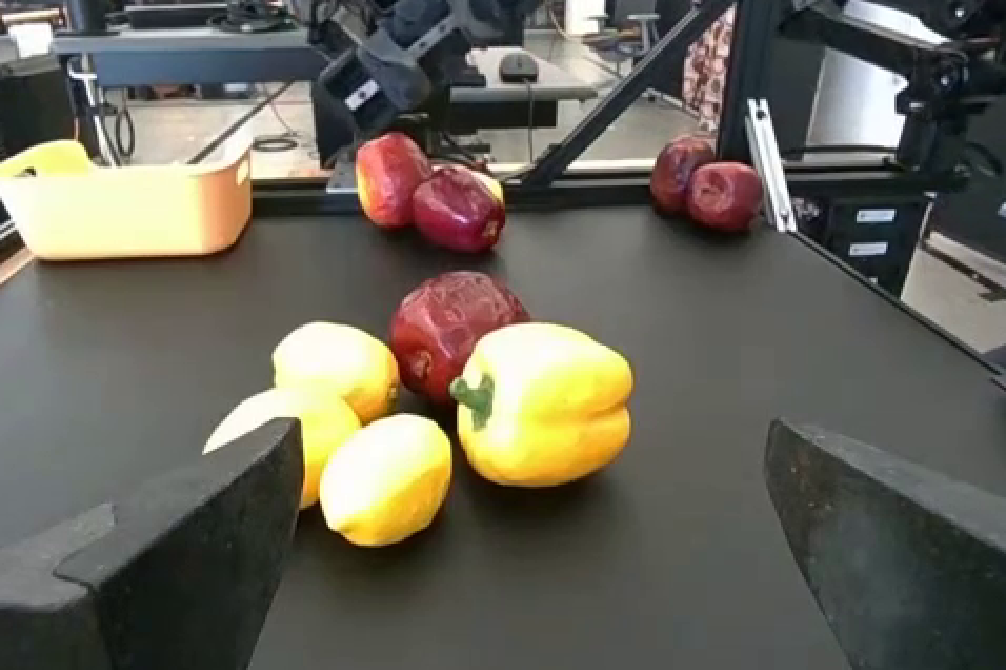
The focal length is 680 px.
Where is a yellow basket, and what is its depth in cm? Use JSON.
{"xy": [146, 211], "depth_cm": 56.0}
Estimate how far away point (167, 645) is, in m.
0.068
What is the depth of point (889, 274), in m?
0.842
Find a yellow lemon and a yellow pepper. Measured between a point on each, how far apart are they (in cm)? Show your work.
Yellow lemon: pixel (390, 468), depth ≈ 28.9 cm
Yellow pepper: pixel (544, 386), depth ≈ 30.2 cm
Difference in the image plane ≈ 7.4 cm
Depth difference = 30.2 - 28.9 = 1.3 cm
Distance = √(difference in the image plane² + depth difference²) = √(7.4² + 1.3²) = 7.5 cm
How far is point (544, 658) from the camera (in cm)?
26.1
